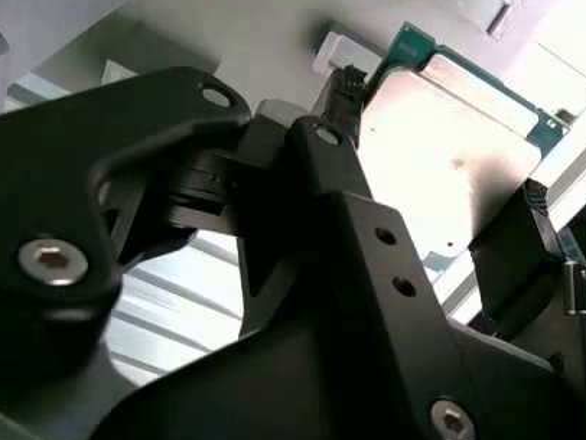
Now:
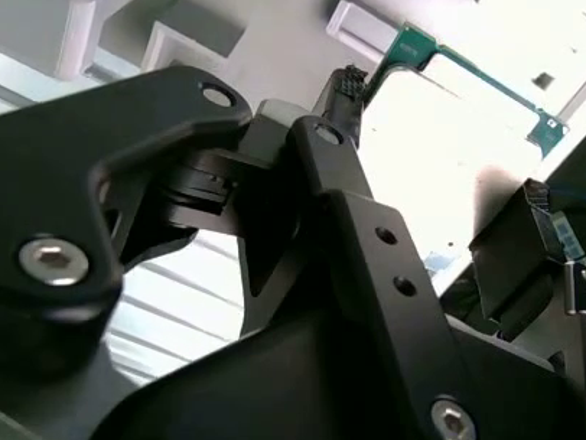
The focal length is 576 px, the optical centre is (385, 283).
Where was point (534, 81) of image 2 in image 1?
hidden
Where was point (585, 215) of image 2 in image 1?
out of view
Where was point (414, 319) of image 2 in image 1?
on the gripper
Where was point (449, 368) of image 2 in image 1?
on the gripper
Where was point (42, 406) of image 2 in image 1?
on the gripper
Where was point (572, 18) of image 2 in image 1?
out of view
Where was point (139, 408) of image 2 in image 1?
on the gripper
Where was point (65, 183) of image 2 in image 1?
on the gripper
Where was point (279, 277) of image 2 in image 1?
on the gripper
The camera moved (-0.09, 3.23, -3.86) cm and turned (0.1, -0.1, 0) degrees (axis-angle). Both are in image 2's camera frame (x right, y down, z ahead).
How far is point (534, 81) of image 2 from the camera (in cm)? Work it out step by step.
Match in image 1: hidden, so can't triangulate
Depth ~ 30.1 cm
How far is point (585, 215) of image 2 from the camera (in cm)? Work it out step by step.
Match in image 1: out of view, so can't triangulate
Depth ~ 121.4 cm
